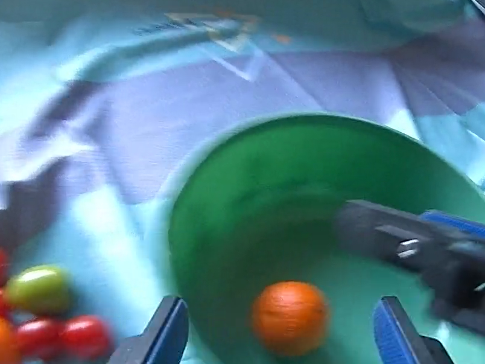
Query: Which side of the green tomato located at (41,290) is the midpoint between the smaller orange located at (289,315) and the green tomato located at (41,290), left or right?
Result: Right
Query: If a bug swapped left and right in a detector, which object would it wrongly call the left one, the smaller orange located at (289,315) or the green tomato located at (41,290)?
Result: The smaller orange
